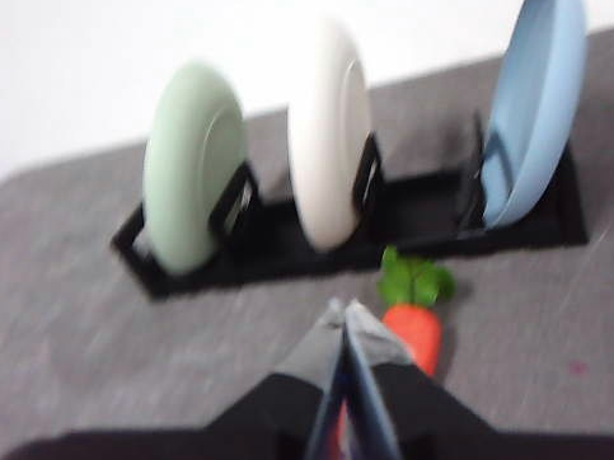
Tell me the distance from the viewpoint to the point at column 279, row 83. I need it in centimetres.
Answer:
The camera is 84.3 centimeters from the point at column 279, row 83.
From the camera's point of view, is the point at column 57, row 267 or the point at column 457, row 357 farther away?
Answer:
The more distant is the point at column 57, row 267.
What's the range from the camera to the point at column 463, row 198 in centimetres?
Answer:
Approximately 48.3 centimeters.
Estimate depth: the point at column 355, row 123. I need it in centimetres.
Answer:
47.0 centimeters or so.
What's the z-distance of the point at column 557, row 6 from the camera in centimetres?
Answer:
That's 33.5 centimeters.
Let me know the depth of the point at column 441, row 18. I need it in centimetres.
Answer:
Looks like 73.0 centimeters.
